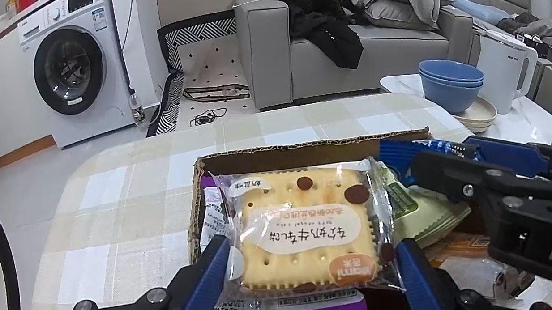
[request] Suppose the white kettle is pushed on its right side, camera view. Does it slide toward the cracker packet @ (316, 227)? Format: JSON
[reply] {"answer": "yes"}
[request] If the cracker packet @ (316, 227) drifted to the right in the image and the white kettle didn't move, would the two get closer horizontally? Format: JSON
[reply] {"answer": "yes"}
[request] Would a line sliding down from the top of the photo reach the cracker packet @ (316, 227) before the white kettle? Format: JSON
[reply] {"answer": "no"}
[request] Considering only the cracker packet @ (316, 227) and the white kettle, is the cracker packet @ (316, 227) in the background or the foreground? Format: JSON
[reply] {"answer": "the foreground"}
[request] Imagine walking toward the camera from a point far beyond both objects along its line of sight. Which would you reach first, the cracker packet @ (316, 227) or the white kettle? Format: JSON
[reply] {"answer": "the white kettle"}
